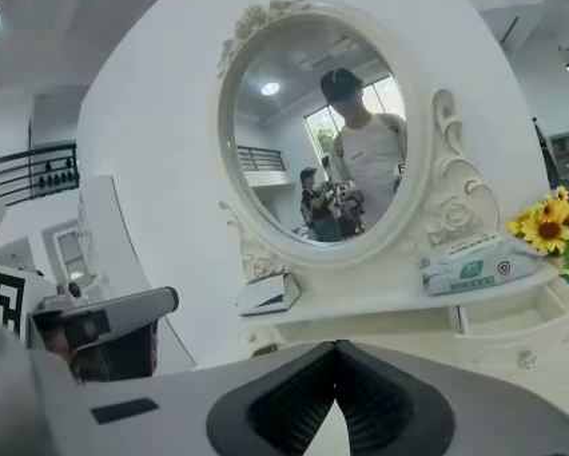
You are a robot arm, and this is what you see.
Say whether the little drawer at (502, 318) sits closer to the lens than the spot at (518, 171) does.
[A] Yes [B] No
[A]

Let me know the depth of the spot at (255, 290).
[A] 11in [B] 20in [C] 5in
[B]

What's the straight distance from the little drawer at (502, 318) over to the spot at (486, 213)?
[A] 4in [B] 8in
[B]

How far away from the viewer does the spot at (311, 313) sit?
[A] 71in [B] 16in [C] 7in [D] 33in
[B]

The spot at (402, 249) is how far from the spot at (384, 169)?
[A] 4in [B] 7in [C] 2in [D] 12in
[B]

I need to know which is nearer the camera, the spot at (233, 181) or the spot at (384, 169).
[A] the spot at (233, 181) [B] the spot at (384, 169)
[B]

